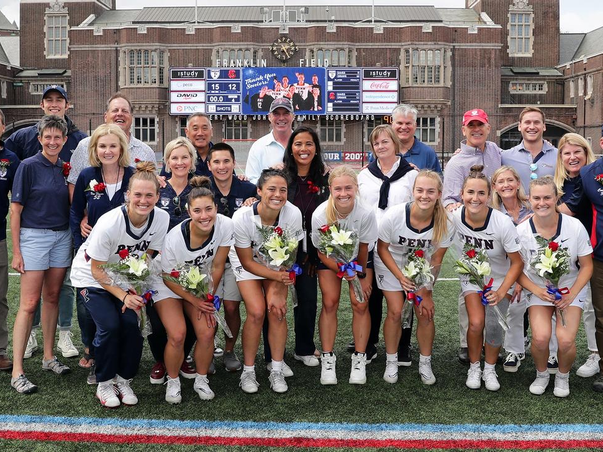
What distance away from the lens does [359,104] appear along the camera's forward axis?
37303 millimetres

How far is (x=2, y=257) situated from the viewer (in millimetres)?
5056

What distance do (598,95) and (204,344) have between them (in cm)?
4188

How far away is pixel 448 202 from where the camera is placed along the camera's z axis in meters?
5.39

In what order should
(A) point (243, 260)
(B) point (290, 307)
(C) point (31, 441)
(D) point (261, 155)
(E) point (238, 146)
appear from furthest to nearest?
1. (E) point (238, 146)
2. (B) point (290, 307)
3. (D) point (261, 155)
4. (A) point (243, 260)
5. (C) point (31, 441)

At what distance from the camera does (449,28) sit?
39.0 metres

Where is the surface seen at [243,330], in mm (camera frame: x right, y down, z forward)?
(-440, 795, 4655)

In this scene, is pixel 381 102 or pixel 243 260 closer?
pixel 243 260

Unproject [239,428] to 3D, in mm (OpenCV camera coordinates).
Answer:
(-404, 1316, 3977)

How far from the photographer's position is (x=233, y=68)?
36.9 metres

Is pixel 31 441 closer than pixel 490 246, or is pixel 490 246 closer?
pixel 31 441

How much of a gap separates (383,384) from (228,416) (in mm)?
1340

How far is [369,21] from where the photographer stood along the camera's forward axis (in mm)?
43100

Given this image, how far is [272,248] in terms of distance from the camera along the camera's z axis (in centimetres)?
450

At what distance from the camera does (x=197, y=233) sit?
4.44 m

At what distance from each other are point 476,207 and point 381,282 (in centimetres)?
95

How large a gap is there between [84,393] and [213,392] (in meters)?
0.97

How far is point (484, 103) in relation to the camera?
4000 cm

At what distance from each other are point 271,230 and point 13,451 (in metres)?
2.21

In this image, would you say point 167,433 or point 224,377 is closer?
point 167,433

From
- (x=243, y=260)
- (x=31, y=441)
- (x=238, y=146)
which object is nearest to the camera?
(x=31, y=441)

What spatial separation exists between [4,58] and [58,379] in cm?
5034

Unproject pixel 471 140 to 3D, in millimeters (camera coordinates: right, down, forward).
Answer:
(1545, -782, 5644)
